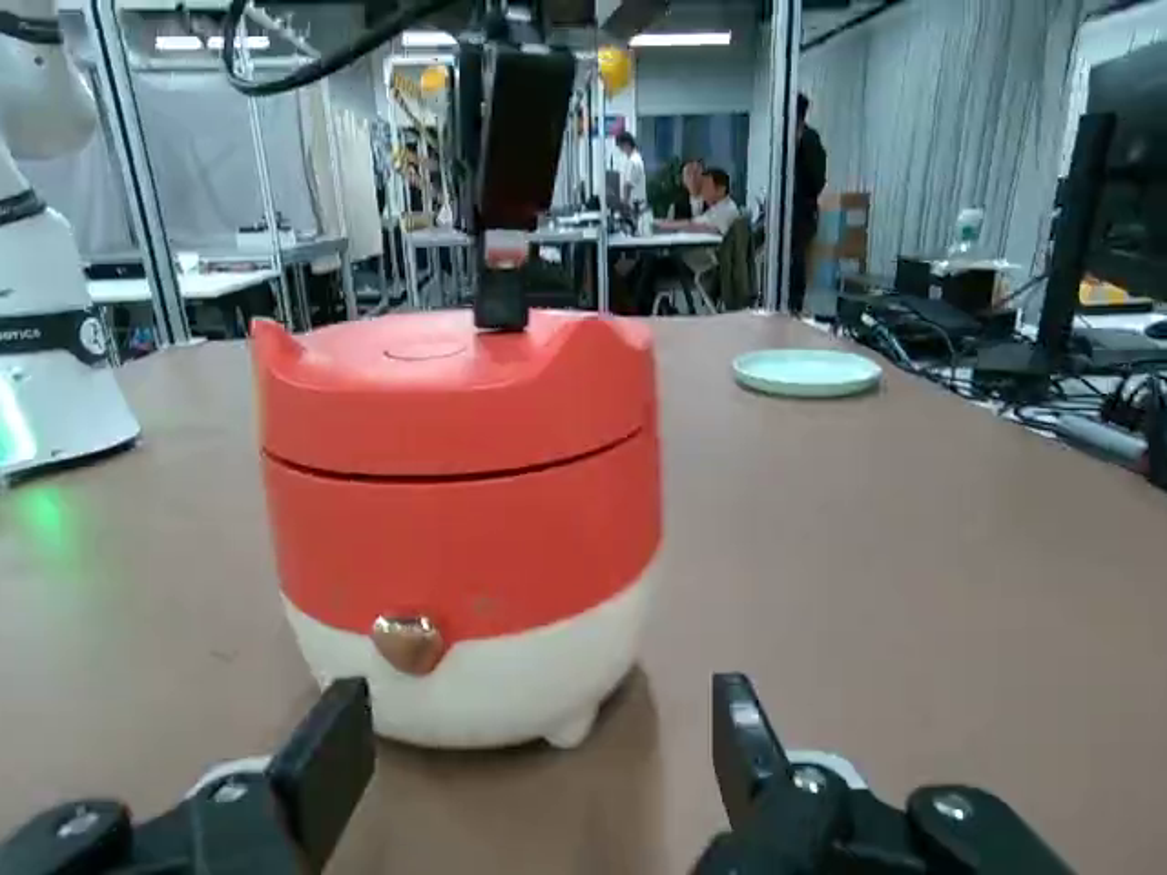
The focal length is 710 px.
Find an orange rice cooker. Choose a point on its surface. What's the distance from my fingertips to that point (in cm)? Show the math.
Where the fingertips would meet: pixel (547, 687), depth ~ 15.6 cm
Orange rice cooker: pixel (464, 474), depth ~ 24.5 cm
Forward = object depth - fingertip depth = 24.5 - 15.6 = 8.9 cm
Right of the fingertips ~ -3.4 cm
Down from the fingertips ~ -4.3 cm
Straight-line distance = sqrt(forward**2 + right**2 + down**2) = sqrt(8.9**2 + (-3.4)**2 + (-4.3)**2) = 10.5 cm
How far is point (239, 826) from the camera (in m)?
0.091
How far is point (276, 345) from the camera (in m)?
0.262
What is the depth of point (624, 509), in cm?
27.8
